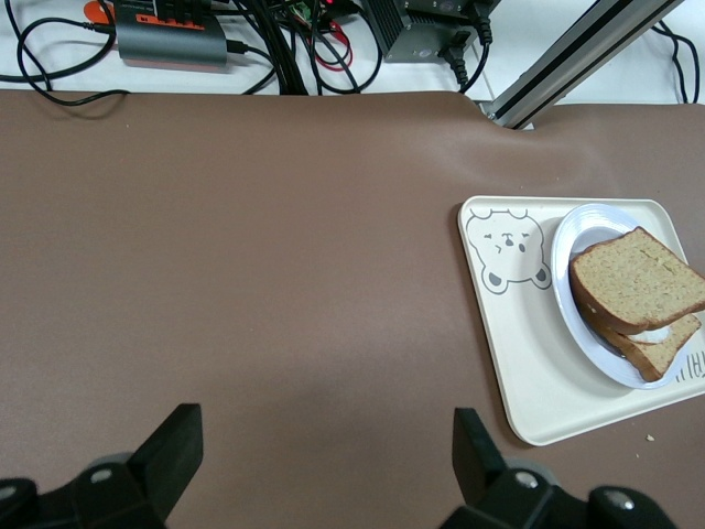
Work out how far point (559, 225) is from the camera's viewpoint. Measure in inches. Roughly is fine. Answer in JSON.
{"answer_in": 19}

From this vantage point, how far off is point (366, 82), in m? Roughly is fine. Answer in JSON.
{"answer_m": 0.50}

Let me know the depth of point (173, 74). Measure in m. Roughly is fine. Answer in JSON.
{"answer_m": 0.41}

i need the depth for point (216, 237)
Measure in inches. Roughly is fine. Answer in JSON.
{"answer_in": 14}

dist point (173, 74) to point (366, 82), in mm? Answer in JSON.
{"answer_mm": 209}

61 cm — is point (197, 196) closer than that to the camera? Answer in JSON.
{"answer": true}

